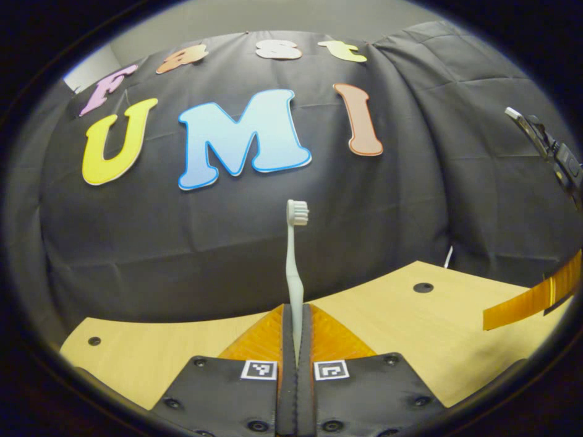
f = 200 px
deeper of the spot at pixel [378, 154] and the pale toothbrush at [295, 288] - the spot at pixel [378, 154]
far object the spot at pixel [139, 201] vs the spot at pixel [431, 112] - the spot at pixel [431, 112]
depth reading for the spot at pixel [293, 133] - 25.2 inches
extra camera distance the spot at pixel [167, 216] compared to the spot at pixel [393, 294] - 3.4 inches
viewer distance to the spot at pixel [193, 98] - 23.7 inches
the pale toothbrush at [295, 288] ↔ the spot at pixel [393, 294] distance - 19.3 inches
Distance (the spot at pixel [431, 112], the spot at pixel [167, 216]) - 52.6 inches
